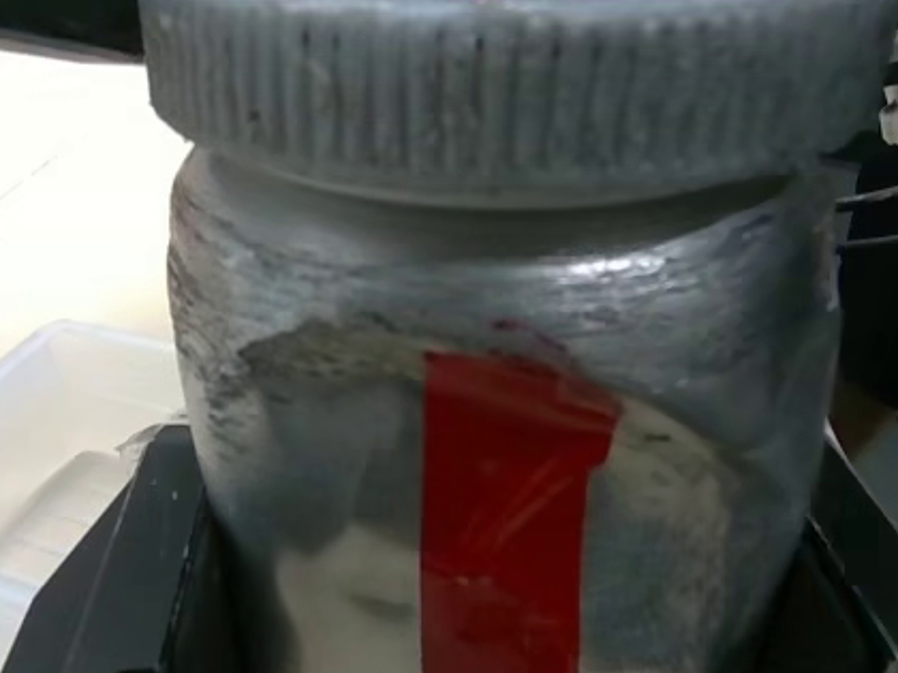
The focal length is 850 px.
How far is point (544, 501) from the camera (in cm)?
5.6
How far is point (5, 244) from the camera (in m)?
0.418
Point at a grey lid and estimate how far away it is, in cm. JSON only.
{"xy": [695, 48], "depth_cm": 4.8}
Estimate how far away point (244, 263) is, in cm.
5.7
